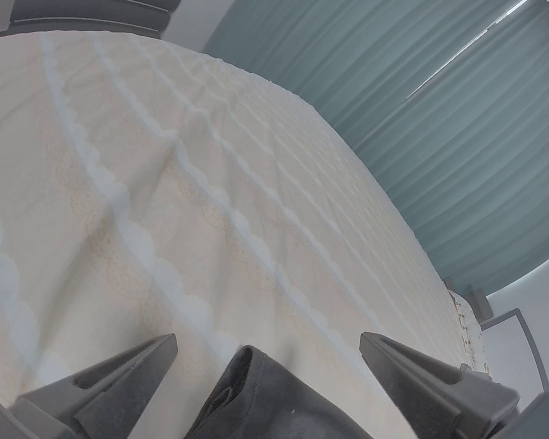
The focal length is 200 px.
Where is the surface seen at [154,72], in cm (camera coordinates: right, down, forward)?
(-16.0, -20.5, 21.6)

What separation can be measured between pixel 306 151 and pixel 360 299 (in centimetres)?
30.8

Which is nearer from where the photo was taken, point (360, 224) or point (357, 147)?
point (360, 224)

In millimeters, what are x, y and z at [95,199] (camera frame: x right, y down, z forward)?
(-106, -14, 95)

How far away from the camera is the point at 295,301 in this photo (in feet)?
0.519

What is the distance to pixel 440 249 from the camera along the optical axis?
1261mm

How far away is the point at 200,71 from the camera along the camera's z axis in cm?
32.1

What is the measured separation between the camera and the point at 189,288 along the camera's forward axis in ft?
0.357

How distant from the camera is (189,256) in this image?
0.120 meters

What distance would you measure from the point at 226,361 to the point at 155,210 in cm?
10.5

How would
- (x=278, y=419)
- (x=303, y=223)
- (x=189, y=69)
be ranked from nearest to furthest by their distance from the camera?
(x=278, y=419) < (x=303, y=223) < (x=189, y=69)

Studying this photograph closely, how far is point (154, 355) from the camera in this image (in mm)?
64

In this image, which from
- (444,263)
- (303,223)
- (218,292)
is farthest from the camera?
(444,263)

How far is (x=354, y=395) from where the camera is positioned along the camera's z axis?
0.135m

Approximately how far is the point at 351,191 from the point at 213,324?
457mm

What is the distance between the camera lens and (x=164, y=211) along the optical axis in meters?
0.126

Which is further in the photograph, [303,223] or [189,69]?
[189,69]

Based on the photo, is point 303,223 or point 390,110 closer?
point 303,223

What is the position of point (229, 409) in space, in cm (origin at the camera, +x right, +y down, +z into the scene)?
(-2.0, 8.8, 6.9)

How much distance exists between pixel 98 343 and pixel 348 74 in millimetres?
1662

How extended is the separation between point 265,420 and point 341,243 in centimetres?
23.5

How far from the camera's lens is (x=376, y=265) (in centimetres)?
32.8

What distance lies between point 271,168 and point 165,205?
0.165 meters
